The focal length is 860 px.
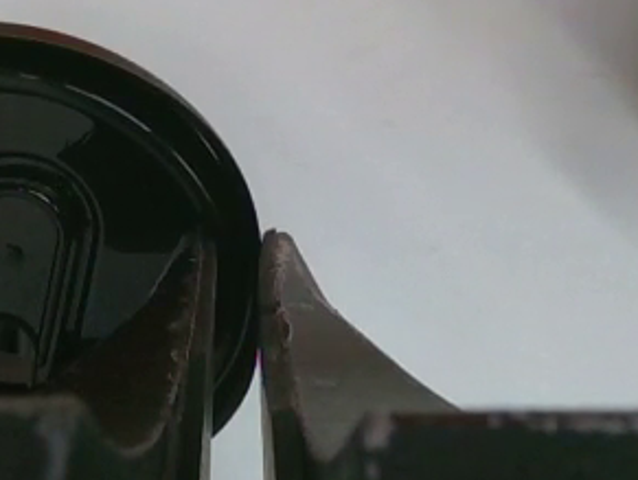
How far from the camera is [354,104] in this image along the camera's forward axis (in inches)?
12.81

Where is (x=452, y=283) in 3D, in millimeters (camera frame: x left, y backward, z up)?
(-49, -325, -15)

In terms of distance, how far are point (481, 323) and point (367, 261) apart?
47 mm

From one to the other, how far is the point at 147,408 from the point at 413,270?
0.829ft

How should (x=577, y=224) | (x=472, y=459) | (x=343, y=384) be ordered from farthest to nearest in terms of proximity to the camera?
(x=577, y=224) → (x=343, y=384) → (x=472, y=459)

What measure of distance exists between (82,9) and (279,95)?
8.6cm

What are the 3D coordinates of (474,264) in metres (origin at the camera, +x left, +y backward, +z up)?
(-0.057, -0.325, -0.008)

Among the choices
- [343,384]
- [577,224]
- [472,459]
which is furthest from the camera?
[577,224]

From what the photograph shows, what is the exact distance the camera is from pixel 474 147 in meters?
0.325

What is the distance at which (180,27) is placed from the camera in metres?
0.326

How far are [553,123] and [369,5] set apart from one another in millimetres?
82

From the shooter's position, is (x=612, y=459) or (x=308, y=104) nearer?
(x=612, y=459)

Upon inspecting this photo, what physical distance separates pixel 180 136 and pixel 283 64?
0.642 feet

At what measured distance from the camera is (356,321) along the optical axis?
12.80 inches

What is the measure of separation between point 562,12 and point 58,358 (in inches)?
9.53

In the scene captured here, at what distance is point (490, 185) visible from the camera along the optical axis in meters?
0.325

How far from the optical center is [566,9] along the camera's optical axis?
325 millimetres

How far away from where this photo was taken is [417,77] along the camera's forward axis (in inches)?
12.80

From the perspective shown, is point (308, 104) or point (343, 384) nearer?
point (343, 384)

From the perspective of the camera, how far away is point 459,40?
0.325 m

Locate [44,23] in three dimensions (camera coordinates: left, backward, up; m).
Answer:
(0.109, -0.327, 0.086)

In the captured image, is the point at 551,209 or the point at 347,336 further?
the point at 551,209

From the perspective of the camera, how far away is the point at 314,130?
325 millimetres
